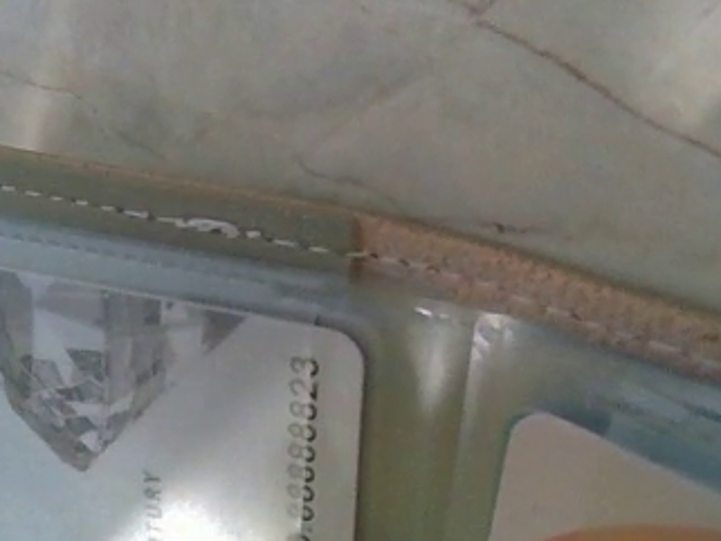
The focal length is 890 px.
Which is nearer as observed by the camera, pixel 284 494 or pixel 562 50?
pixel 562 50

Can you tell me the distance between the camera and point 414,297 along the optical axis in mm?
77

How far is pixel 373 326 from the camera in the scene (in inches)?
3.09

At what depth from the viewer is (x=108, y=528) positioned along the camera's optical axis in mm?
98

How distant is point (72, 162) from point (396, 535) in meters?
0.050

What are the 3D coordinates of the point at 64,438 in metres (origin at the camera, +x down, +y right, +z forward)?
(0.019, -0.033, 0.095)

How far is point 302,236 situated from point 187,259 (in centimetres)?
1.2

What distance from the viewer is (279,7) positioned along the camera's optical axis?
78 mm

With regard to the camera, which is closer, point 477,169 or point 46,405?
point 477,169

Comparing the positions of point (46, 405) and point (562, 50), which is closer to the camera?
point (562, 50)

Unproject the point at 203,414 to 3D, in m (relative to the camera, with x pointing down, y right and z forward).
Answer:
(0.014, -0.016, 0.087)

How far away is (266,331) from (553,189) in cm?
2.9

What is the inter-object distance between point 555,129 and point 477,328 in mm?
18

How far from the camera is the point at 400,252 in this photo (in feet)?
0.252

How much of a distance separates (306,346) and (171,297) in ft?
0.047

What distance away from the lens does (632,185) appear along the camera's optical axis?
6.6 centimetres

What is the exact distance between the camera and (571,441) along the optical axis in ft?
0.238

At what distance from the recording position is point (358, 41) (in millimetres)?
75

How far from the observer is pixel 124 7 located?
0.287 ft

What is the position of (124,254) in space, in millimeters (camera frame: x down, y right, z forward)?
(-2, -23, 85)
